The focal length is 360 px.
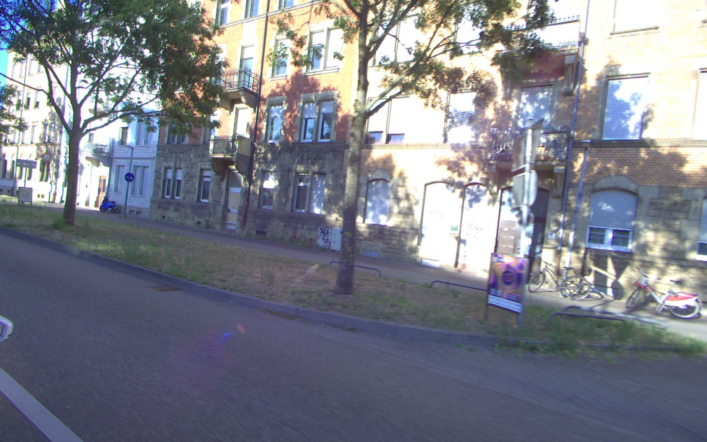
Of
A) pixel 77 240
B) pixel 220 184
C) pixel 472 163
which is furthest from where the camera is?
pixel 220 184

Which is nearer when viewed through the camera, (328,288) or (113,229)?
(328,288)

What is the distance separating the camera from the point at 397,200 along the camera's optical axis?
15.9 m

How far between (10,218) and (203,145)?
10.3 meters

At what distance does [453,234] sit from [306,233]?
24.0 ft

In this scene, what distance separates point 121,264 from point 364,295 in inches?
215

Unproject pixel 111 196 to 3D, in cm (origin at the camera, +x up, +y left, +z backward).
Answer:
(182, 1871, -2833)

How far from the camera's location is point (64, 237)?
443 inches

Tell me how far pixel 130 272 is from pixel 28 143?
41.3 metres

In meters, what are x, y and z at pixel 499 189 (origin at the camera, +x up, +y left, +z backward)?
(1.15, -5.50, -13.79)

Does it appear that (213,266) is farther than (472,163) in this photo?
No

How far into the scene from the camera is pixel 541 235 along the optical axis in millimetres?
13137

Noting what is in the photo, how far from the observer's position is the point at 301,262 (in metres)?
12.0

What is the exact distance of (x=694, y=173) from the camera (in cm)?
1098

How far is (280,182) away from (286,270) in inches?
404

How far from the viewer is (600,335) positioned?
6365 mm

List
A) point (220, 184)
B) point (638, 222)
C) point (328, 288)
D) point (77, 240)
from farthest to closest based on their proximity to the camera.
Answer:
point (220, 184), point (638, 222), point (77, 240), point (328, 288)

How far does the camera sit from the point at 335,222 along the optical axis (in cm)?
1734

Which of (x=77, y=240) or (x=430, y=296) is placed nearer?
(x=430, y=296)

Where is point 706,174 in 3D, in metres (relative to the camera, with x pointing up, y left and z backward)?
(1.33, -10.52, -10.86)

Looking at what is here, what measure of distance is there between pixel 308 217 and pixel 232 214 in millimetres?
5903

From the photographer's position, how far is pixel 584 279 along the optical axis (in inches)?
412

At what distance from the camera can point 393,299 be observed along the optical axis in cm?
734
